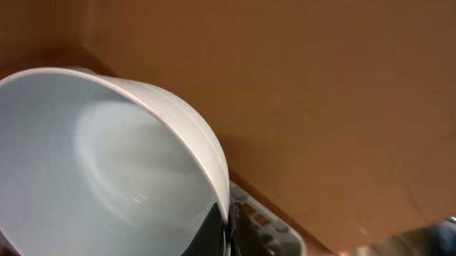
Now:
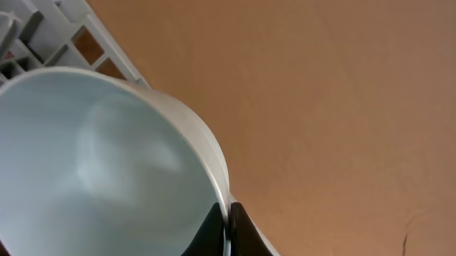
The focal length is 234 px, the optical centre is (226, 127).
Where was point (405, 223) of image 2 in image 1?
[396, 177]
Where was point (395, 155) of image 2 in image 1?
[351, 120]
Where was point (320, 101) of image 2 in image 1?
[275, 97]
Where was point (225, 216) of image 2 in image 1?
on the gripper
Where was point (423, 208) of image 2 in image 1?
[403, 159]
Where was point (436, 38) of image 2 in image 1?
[328, 30]
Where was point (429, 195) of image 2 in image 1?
[400, 146]
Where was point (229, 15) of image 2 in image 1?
[198, 62]
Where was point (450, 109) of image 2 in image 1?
[370, 73]
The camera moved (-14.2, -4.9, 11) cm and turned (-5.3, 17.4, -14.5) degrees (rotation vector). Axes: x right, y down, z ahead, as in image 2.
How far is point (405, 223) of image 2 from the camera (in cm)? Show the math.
In image 1: (396, 177)
Lens distortion: small
Without the rotation = (396, 177) rotated by (5.3, -17.4, 14.5) degrees = (291, 176)
Parallax in x = 291 - 405 = -114 px
Pixels from centre = 291 - 226 = 65 px
Depth = (focal length · move right - pixels from centre · move ahead) / parallax = (234 · (-14.2) - 65 · 11) / (-114) = (-3322.8 - 715) / (-114) = -4037.8 / (-114) = 35.4 cm
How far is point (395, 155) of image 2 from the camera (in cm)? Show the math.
In image 1: (351, 120)
Lens distortion: small
Without the rotation = (351, 120) rotated by (5.3, -17.4, 14.5) degrees = (272, 120)
Parallax in x = 272 - 395 = -123 px
Pixels from centre = 272 - 226 = 46 px
Depth = (focal length · move right - pixels from centre · move ahead) / parallax = (234 · (-14.2) - 46 · 11) / (-123) = (-3322.8 - 506) / (-123) = -3828.8 / (-123) = 31.1 cm
